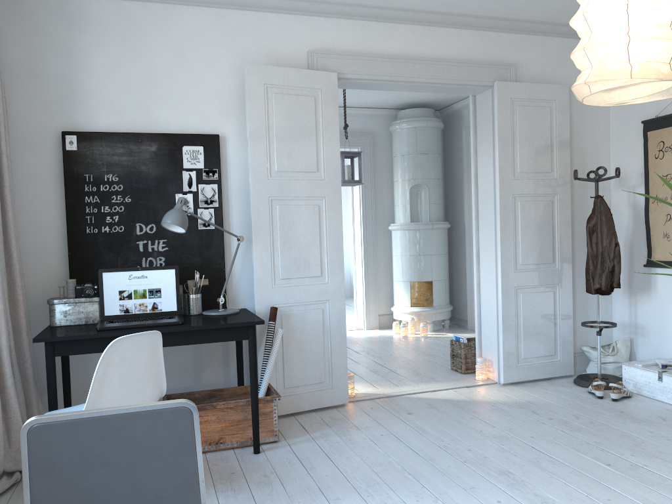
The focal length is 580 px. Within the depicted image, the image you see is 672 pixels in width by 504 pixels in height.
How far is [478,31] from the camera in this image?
4.46 m

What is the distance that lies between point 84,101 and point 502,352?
345 centimetres

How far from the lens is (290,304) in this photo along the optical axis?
12.9 feet

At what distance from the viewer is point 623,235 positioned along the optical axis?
4784 mm

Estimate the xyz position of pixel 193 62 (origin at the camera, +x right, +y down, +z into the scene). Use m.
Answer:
(-0.94, -1.32, 3.82)

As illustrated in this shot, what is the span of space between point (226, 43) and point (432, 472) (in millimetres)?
2952

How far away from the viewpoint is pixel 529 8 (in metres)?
4.23

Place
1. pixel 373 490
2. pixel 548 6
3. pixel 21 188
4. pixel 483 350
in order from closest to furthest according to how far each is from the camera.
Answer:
pixel 373 490 < pixel 21 188 < pixel 548 6 < pixel 483 350

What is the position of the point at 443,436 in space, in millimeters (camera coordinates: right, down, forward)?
(638, 1035, 3459)

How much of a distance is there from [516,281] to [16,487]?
11.7 ft

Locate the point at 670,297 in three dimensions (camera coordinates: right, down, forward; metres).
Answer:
(2.52, 0.26, 4.38)

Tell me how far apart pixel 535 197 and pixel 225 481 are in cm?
313

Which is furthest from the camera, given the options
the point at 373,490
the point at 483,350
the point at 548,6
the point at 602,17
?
the point at 483,350

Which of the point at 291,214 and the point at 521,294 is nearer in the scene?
the point at 291,214

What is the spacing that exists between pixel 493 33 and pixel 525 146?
2.97 feet

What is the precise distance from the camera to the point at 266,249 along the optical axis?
3.84 meters

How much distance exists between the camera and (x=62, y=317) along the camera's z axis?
10.8ft

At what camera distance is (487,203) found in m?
4.63

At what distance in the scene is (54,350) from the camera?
2.95m

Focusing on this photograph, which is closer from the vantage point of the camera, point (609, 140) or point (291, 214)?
point (291, 214)

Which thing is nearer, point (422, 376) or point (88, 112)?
point (88, 112)

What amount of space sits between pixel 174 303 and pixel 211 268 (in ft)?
1.50

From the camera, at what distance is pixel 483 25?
14.5 ft
